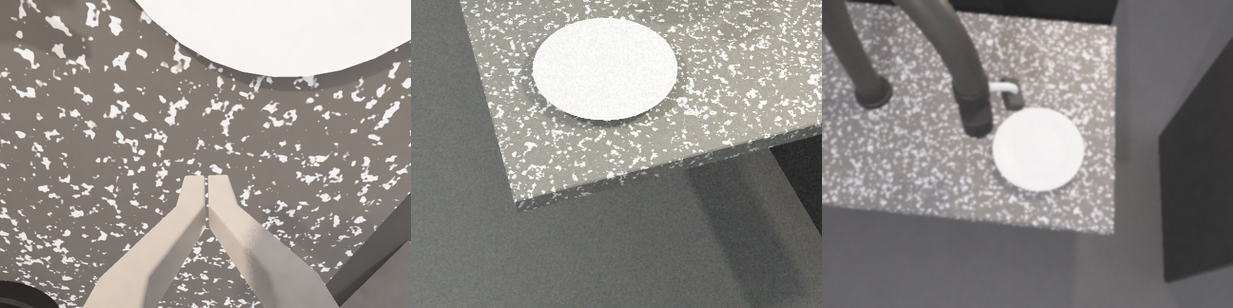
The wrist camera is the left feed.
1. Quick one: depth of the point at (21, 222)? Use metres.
0.251 metres.
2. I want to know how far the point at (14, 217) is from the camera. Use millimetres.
249 millimetres.
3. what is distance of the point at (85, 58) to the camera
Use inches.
7.1 inches.
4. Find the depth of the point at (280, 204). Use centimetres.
23.8 centimetres.
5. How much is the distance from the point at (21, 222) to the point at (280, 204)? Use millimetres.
218 millimetres.
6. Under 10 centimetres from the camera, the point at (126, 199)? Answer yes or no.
No.
